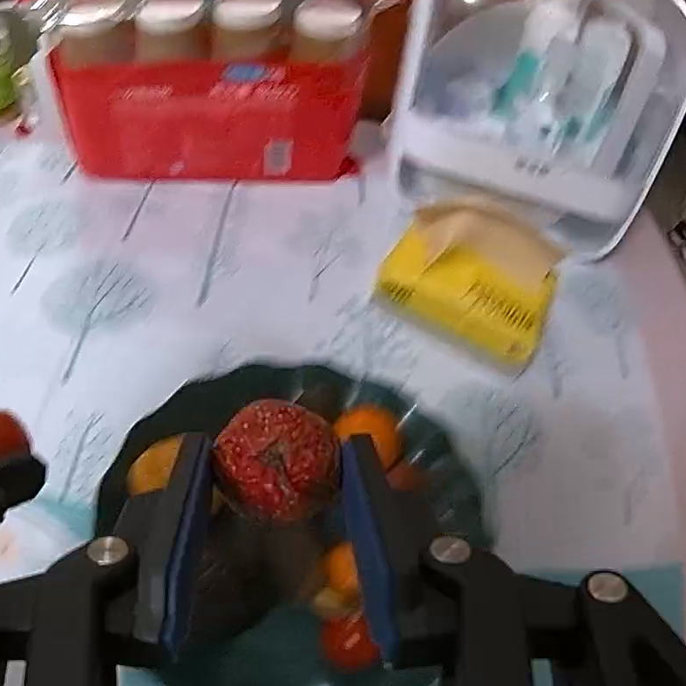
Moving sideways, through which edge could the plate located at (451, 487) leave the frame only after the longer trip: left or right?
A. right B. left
B.
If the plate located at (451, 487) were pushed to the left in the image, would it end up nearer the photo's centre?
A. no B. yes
B.
